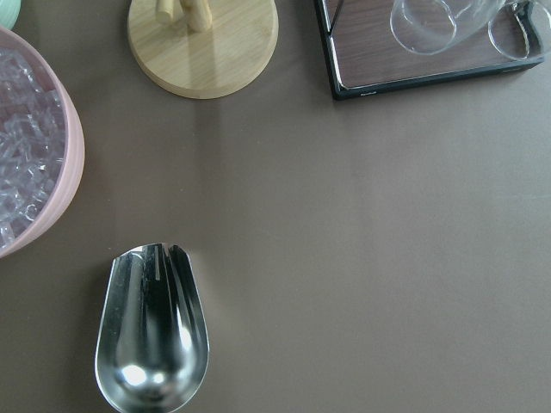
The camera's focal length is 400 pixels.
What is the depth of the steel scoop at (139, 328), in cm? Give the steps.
Physical size: about 9.3 cm
Edges: (100, 328), (205, 328)
Size in pixels = 205 - 100 = 105 px
Distance from the camera = focal length * physical size / size in pixels = 400 * 9.3 / 105 = 35.4 cm
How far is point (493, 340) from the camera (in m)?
0.39
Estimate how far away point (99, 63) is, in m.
0.41
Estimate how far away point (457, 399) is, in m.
0.38
